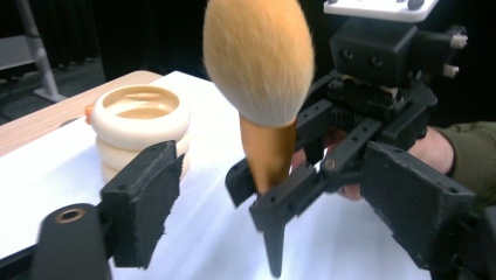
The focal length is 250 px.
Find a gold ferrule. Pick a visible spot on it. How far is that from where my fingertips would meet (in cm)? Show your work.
Where the fingertips would meet: at (269, 156), depth ~ 11.4 cm
Gold ferrule: at (267, 141), depth ~ 11.3 cm
Ahead = object depth - fingertip depth = 11.3 - 11.4 = -0.1 cm
Right of the fingertips ~ -0.1 cm
Down from the fingertips ~ -0.7 cm
Distance = sqrt(ahead**2 + right**2 + down**2) = sqrt((-0.1)**2 + (-0.1)**2 + (-0.7)**2) = 0.7 cm
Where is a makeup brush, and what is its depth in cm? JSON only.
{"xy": [270, 89], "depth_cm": 9.2}
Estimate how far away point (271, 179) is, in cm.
12.9
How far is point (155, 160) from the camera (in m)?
0.080
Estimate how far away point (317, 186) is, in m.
0.136
